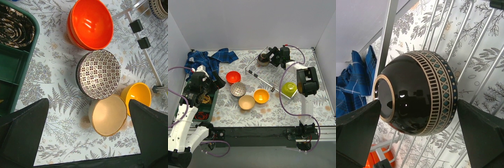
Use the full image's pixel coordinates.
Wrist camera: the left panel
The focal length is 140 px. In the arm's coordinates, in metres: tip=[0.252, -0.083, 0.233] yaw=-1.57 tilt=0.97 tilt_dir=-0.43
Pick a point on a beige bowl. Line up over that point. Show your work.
Beige bowl: pixel (109, 114)
Spot straight below the gripper: (43, 90)
Error right in the image ≈ 0.187 m
Error up in the image ≈ -0.077 m
Image right, in the arm's axes = (cos(yaw), sin(yaw)) = (cos(-1.57), sin(-1.57)) = (0.001, -1.000)
Image up, in the arm's axes = (-sin(yaw), cos(yaw)) = (1.000, 0.001)
Move = error right × image right + error up × image up = 0.187 × (0.001, -1.000) + (-0.077) × (1.000, 0.001) = (-0.077, -0.187) m
New position = tip + move = (0.252, -0.083) + (-0.077, -0.187) = (0.175, -0.270) m
Length of the move = √((-0.077)² + (-0.187)²) = 0.202 m
Already lined up (within 0.02 m)? 0.202 ≥ 0.02, so no
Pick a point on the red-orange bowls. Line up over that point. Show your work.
Red-orange bowls: pixel (90, 24)
Spot straight below the gripper: (43, 90)
Error right in the image ≈ 0.105 m
Error up in the image ≈ 0.164 m
Image right, in the arm's axes = (cos(yaw), sin(yaw)) = (cos(-1.57), sin(-1.57)) = (0.001, -1.000)
Image up, in the arm's axes = (-sin(yaw), cos(yaw)) = (1.000, 0.001)
Move = error right × image right + error up × image up = 0.105 × (0.001, -1.000) + 0.164 × (1.000, 0.001) = (0.164, -0.105) m
New position = tip + move = (0.252, -0.083) + (0.164, -0.105) = (0.416, -0.188) m
Length of the move = √(0.164² + (-0.105)²) = 0.195 m
Already lined up (within 0.02 m)? 0.195 ≥ 0.02, so no
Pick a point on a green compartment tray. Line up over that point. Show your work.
Green compartment tray: pixel (1, 63)
Spot straight below the gripper: (43, 90)
Error right in the image ≈ -0.086 m
Error up in the image ≈ 0.059 m
Image right, in the arm's axes = (cos(yaw), sin(yaw)) = (cos(-1.57), sin(-1.57)) = (0.001, -1.000)
Image up, in the arm's axes = (-sin(yaw), cos(yaw)) = (1.000, 0.001)
Move = error right × image right + error up × image up = -0.086 × (0.001, -1.000) + 0.059 × (1.000, 0.001) = (0.059, 0.086) m
New position = tip + move = (0.252, -0.083) + (0.059, 0.086) = (0.311, 0.003) m
Length of the move = √(0.059² + 0.086²) = 0.104 m
Already lined up (within 0.02 m)? 0.104 ≥ 0.02, so no
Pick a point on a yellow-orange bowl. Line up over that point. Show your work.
Yellow-orange bowl: pixel (138, 96)
Spot straight below the gripper: (43, 90)
Error right in the image ≈ 0.293 m
Error up in the image ≈ -0.026 m
Image right, in the arm's axes = (cos(yaw), sin(yaw)) = (cos(-1.57), sin(-1.57)) = (0.001, -1.000)
Image up, in the arm's axes = (-sin(yaw), cos(yaw)) = (1.000, 0.001)
Move = error right × image right + error up × image up = 0.293 × (0.001, -1.000) + (-0.026) × (1.000, 0.001) = (-0.026, -0.293) m
New position = tip + move = (0.252, -0.083) + (-0.026, -0.293) = (0.226, -0.376) m
Length of the move = √((-0.026)² + (-0.293)²) = 0.294 m
Already lined up (within 0.02 m)? 0.294 ≥ 0.02, so no
